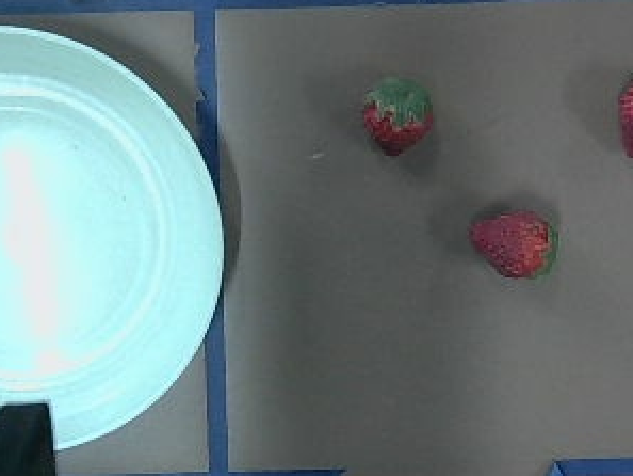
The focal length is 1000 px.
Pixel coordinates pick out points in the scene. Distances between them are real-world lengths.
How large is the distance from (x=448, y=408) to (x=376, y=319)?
0.059 m

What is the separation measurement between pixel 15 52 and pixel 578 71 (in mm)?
248

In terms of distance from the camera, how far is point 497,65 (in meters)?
0.448

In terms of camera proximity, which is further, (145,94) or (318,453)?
(318,453)

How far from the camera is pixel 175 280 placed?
0.454 m

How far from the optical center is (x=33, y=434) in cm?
13.5

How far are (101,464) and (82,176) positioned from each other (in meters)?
0.145

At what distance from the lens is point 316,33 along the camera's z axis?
0.439 metres

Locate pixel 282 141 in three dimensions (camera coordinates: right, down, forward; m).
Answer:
(-0.016, -0.044, 0.451)

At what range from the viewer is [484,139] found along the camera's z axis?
0.457 metres

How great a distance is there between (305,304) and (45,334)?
122 mm

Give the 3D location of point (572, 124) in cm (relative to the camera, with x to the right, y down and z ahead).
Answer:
(11.6, -5.2, 45.7)

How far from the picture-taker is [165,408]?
48.3 centimetres

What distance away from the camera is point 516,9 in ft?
1.448

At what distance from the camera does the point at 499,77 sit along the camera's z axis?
1.474 ft

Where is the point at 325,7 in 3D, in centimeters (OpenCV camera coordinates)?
(0.4, -10.2, 43.6)

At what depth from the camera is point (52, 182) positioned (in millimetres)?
444

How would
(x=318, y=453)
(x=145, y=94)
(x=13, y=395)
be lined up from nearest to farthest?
(x=145, y=94) < (x=13, y=395) < (x=318, y=453)

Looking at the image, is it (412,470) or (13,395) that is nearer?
(13,395)

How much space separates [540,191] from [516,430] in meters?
0.119

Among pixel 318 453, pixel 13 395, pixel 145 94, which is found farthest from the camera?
pixel 318 453

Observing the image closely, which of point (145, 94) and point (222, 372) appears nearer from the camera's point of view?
point (145, 94)

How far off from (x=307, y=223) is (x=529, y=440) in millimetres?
155
